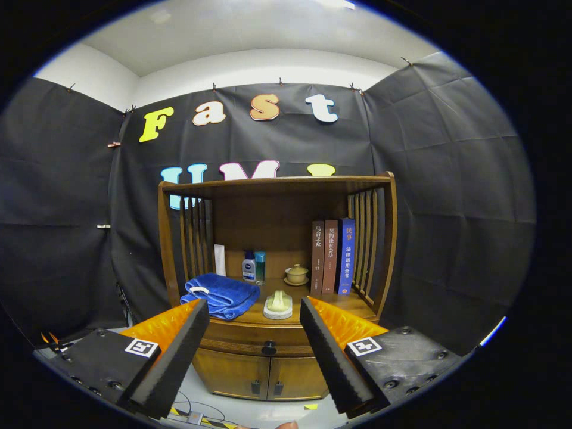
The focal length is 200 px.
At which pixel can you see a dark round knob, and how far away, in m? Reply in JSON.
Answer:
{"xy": [269, 347], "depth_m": 0.369}

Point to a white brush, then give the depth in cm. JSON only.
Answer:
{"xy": [278, 304], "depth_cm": 44.5}

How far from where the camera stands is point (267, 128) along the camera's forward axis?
1.155 metres

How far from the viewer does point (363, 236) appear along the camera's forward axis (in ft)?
1.842

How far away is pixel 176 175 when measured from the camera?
109.4 cm

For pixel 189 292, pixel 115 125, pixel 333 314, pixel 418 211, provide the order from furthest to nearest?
pixel 115 125 > pixel 418 211 > pixel 189 292 > pixel 333 314

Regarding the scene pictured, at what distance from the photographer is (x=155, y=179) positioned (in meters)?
1.074

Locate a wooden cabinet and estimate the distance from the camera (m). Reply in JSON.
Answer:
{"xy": [281, 208], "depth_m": 0.748}

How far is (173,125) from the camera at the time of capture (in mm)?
1105

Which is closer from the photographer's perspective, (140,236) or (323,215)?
(323,215)

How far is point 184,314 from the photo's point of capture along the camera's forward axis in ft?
0.322

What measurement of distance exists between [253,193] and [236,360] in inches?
23.13

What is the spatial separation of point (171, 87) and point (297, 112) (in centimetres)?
118.9

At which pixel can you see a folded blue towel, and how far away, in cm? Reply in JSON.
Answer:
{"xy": [221, 294], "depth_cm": 45.5}

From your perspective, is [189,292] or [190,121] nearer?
[189,292]

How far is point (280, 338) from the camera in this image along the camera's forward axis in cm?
38.8

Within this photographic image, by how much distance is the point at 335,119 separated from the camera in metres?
1.169

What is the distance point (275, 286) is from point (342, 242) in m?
0.298

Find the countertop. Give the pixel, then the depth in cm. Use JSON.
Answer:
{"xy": [348, 304], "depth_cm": 48.8}

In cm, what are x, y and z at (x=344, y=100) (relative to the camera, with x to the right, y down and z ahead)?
(47.5, -97.3, 118.2)

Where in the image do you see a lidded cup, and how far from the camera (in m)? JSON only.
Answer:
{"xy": [297, 274], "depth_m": 0.642}

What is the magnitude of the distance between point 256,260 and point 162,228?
1.197ft

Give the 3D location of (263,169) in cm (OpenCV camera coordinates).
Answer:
(-13.3, -31.5, 115.4)
